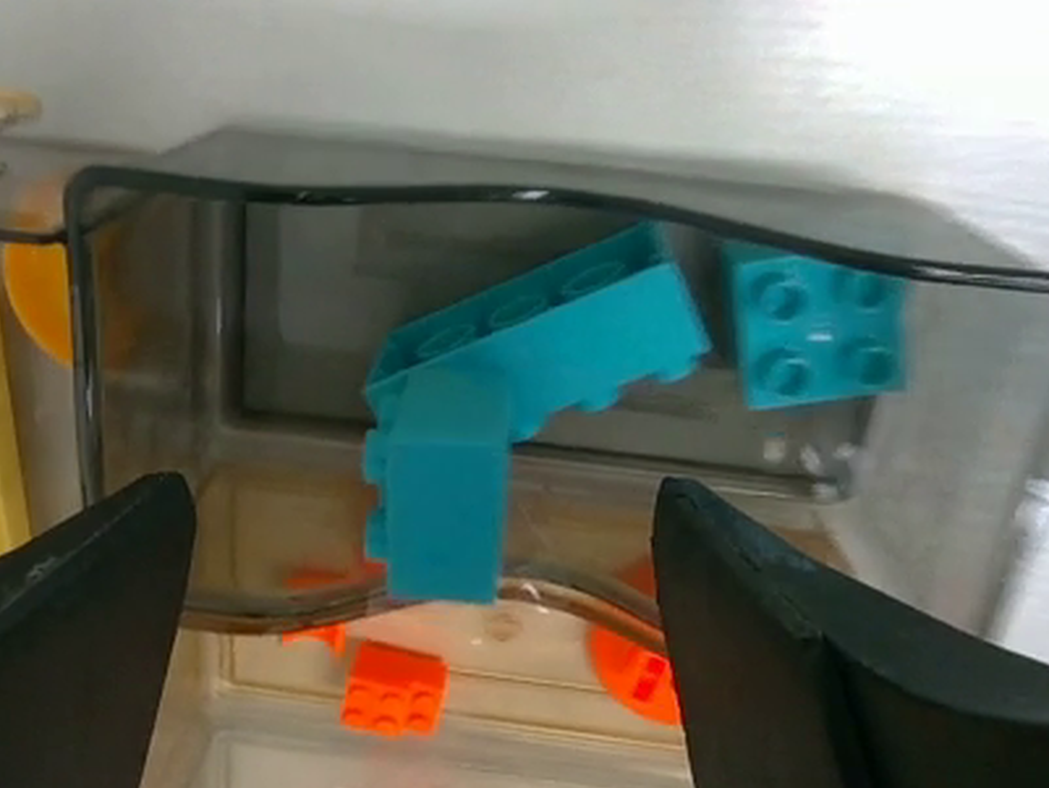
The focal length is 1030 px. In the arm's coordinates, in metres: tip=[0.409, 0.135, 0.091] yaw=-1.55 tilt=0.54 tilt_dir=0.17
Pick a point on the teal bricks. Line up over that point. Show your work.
Teal bricks: pixel (529, 357)
Going straight down, the gripper lands at: (433, 438)
Gap right in the image ≈ 0.015 m
Gap up in the image ≈ 0.005 m
Image right, in the arm's axes = (cos(yaw), sin(yaw)) = (cos(-1.55), sin(-1.55)) = (0.021, -1.000)
Image up, in the arm's axes = (-sin(yaw), cos(yaw)) = (1.000, 0.021)
Move = gap right × image right + gap up × image up = 0.015 × (0.021, -1.000) + 0.005 × (1.000, 0.021) = (0.005, -0.015) m
Target = tip + move = (0.409, 0.135) + (0.005, -0.015) = (0.414, 0.120) m
Length of the move = √(0.005² + (-0.015)²) = 0.016 m
Already lined up (within 0.02 m)? 0.016 < 0.02, so yes
